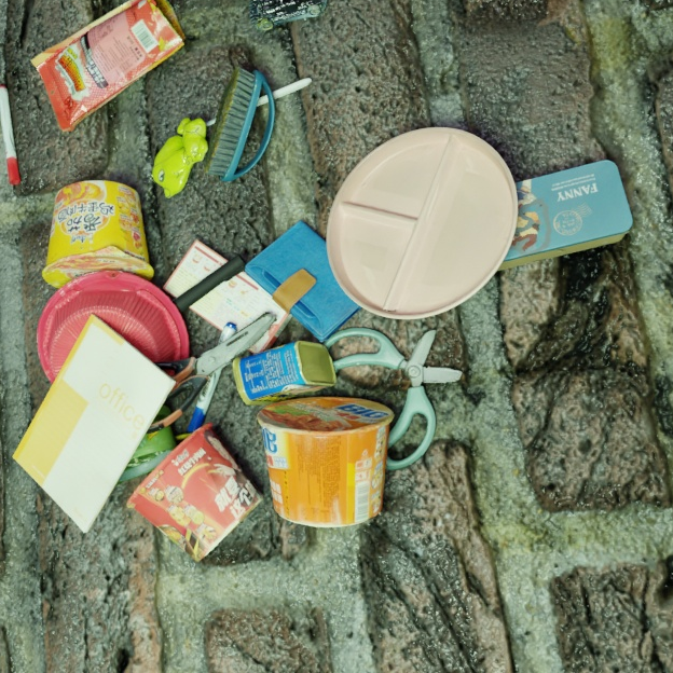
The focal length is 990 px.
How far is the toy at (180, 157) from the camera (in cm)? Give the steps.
Edge pixels: (204, 120), (160, 186)
True size parallel to the image plane ≈ 10.3 cm
Size in the image = sqrt((204 - 160)^2 + (186 - 120)^2) = 79 px
Depth = focal length * true size / size in the image = 990 * 10.3 / 79 = 129.1 cm
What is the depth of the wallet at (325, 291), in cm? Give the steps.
Edge pixels: (272, 242), (348, 318)
True size parallel to the image plane ≈ 12.9 cm
Size in the image = sqrt((348 - 272)^2 + (318 - 242)^2) = 107 px
Depth = focal length * true size / size in the image = 990 * 12.9 / 107 = 119.4 cm
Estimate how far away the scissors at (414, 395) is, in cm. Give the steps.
Edge pixels: (343, 329), (414, 462)
True size parallel to the image plane ≈ 17.7 cm
Size in the image = sqrt((414 - 343)^2 + (462 - 329)^2) = 151 px
Depth = focal length * true size / size in the image = 990 * 17.7 / 151 = 116.0 cm
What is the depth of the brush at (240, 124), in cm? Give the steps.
Edge pixels: (261, 72), (224, 180)
True size parallel to the image plane ≈ 14.4 cm
Size in the image = sqrt((261 - 224)^2 + (180 - 72)^2) = 114 px
Depth = focal length * true size / size in the image = 990 * 14.4 / 114 = 125.1 cm
